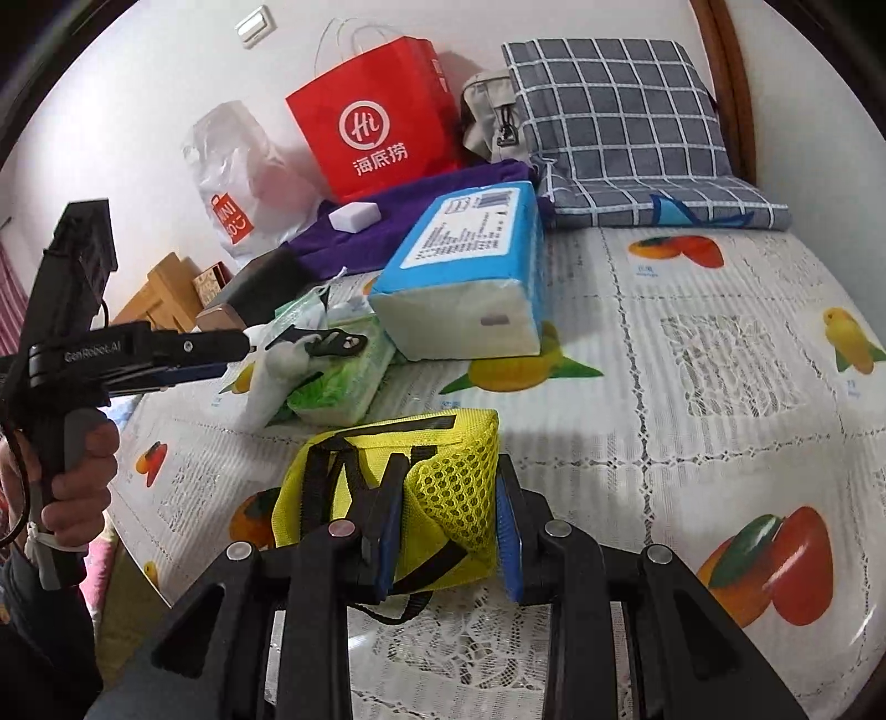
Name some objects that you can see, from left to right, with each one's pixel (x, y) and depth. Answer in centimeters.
1. white plastic bag: [256, 201], 45.2 cm
2. purple cloth: [324, 250], 35.6 cm
3. green plastic package: [345, 392], 18.3 cm
4. white foam block: [353, 217], 44.1 cm
5. red paper bag: [387, 116], 39.3 cm
6. blue tissue pack: [468, 281], 16.5 cm
7. beige backpack: [493, 132], 40.5 cm

